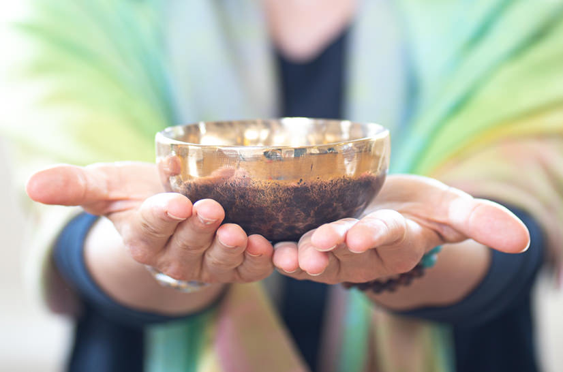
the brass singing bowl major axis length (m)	0.123
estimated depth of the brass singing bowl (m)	0.404
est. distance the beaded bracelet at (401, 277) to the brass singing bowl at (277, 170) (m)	0.133
